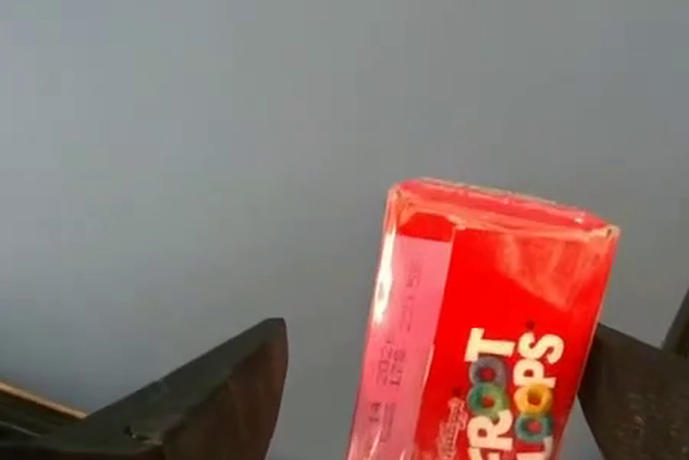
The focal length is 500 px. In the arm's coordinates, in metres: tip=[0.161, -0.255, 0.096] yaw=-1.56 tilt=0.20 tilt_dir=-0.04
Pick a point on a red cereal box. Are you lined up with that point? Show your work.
Red cereal box: pixel (493, 272)
Where the gripper would land: (430, 339)
Gap right in the picture: about 0.009 m
Gap up in the picture: about 0.019 m
Picture right, in the arm's axes = (cos(yaw), sin(yaw)) = (cos(-1.56), sin(-1.56)) = (0.011, -1.000)
Picture up, in the arm's axes = (-sin(yaw), cos(yaw)) = (1.000, 0.011)
Move = gap right * picture right + gap up * picture up = 0.009 * (0.011, -1.000) + 0.019 * (1.000, 0.011) = (0.019, -0.009) m
New position = tip + move = (0.161, -0.255) + (0.019, -0.009) = (0.180, -0.264) m
Length of the move = sqrt(0.019^2 + (-0.009)^2) = 0.021 m
Lined up (within 0.02 m)? 0.021 >= 0.02, so no
